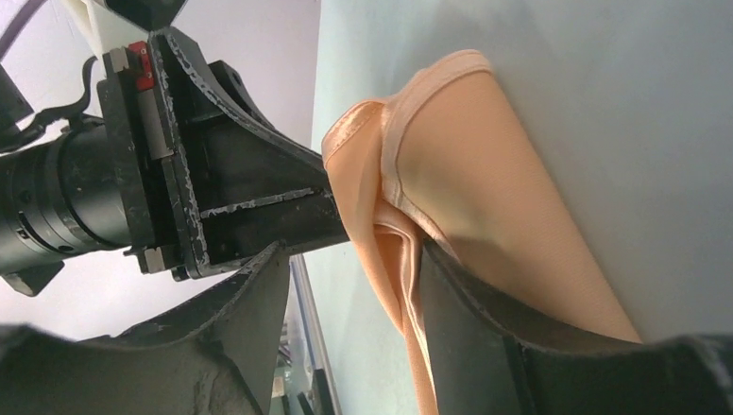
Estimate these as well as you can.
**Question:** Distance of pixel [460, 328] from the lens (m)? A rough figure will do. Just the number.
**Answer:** 0.09

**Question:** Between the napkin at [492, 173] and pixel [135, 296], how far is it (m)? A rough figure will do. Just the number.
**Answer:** 0.61

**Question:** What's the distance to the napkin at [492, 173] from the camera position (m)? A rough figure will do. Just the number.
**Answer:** 0.10

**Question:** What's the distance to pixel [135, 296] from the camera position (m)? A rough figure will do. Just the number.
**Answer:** 0.58

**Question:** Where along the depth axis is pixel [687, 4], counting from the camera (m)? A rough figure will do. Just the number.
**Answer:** 0.07

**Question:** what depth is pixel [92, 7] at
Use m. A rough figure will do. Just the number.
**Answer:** 0.17

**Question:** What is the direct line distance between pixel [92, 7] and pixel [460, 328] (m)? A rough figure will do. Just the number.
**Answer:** 0.20

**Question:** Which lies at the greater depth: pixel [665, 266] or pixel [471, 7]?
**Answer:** pixel [471, 7]

